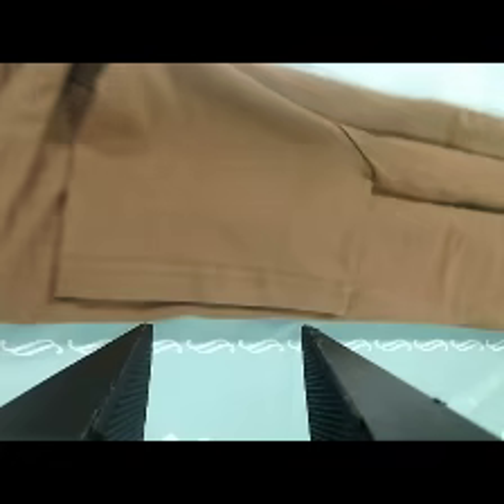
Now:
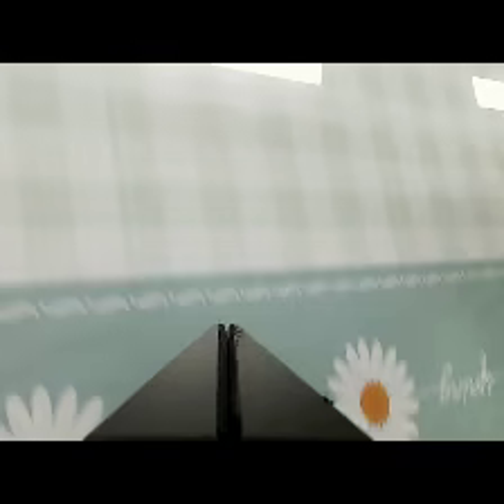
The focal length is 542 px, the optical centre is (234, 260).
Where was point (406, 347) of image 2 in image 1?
out of view
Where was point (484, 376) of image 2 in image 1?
out of view
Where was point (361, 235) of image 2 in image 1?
out of view
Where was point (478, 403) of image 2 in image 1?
out of view
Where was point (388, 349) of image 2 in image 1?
out of view
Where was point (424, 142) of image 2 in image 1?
out of view
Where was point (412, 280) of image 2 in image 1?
out of view
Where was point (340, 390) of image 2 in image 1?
out of view
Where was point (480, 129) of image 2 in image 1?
out of view
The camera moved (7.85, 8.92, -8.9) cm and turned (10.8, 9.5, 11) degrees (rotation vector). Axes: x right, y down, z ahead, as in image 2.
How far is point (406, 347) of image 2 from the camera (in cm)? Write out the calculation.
In image 1: out of view, so can't triangulate
Depth: about 57.6 cm
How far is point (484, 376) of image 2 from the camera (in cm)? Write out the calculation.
In image 1: out of view, so can't triangulate
Depth: about 62.7 cm
